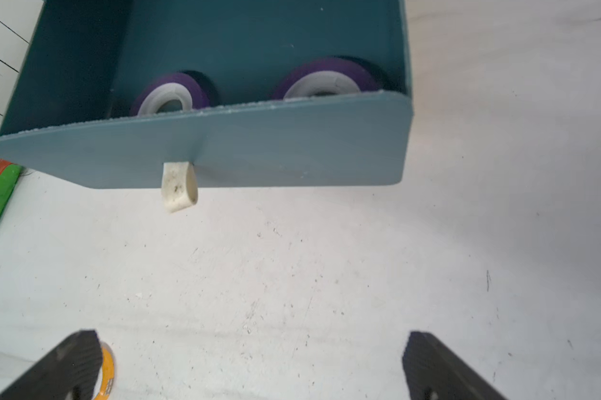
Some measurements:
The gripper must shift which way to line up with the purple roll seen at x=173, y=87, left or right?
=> left
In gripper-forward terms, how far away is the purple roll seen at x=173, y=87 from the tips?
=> 4.3 inches
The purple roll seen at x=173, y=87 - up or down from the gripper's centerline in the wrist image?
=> up
